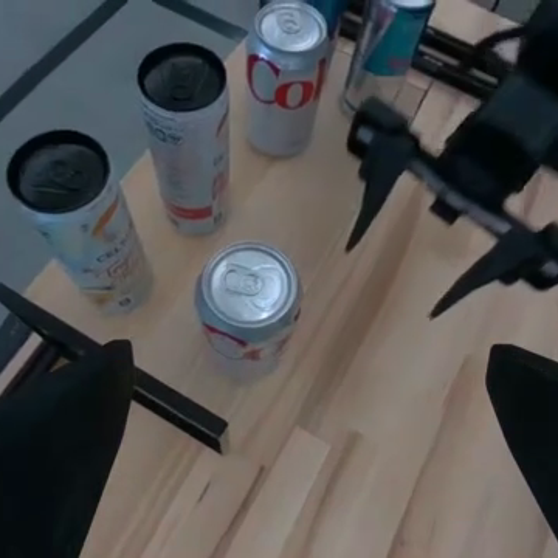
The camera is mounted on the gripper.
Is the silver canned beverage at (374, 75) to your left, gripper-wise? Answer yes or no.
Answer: no
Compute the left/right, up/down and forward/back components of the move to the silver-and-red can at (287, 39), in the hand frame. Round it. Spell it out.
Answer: one centimetre left; ten centimetres up; thirty-one centimetres forward
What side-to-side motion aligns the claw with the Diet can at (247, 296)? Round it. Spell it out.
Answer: three centimetres left
